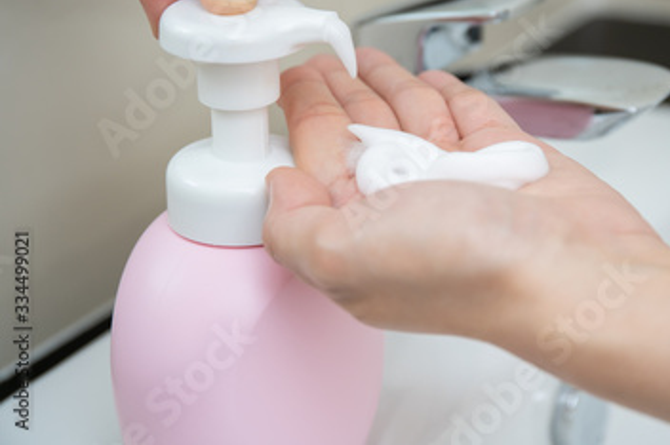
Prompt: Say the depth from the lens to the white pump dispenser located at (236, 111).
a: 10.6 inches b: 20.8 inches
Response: b: 20.8 inches

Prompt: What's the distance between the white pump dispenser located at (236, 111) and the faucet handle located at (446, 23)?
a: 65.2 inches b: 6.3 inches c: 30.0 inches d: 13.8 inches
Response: b: 6.3 inches

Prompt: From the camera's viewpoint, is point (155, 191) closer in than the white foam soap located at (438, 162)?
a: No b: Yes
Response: a: No

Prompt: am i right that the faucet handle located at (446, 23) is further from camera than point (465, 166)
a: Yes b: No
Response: a: Yes

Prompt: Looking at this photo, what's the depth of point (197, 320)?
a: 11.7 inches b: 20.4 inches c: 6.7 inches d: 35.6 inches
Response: b: 20.4 inches

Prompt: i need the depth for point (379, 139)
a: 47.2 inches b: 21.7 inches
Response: b: 21.7 inches

